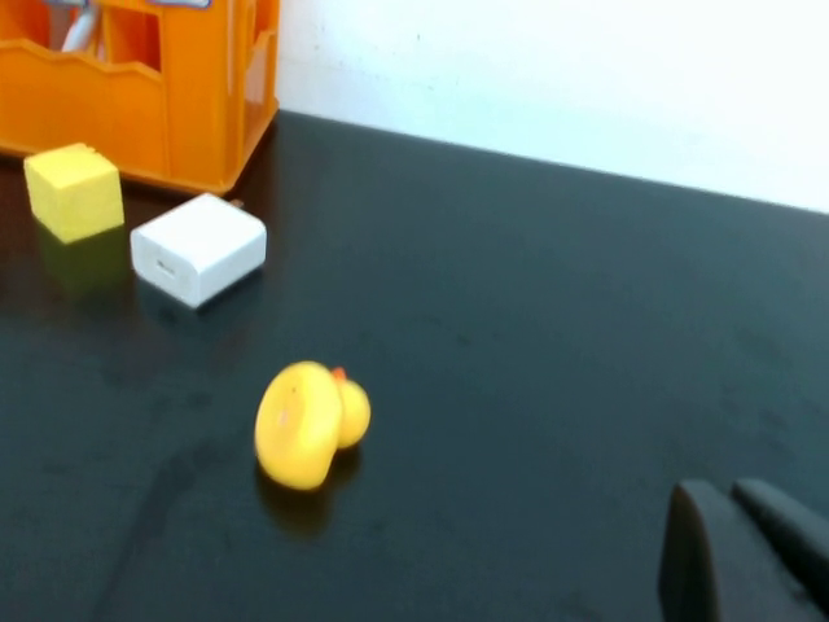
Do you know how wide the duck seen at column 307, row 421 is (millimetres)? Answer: 58 mm, roughly.
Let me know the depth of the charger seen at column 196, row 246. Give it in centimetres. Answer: 41.3 cm, roughly.
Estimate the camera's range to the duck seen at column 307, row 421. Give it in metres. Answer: Roughly 0.328 m.
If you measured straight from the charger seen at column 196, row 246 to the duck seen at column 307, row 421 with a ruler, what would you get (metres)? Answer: Just about 0.137 m.
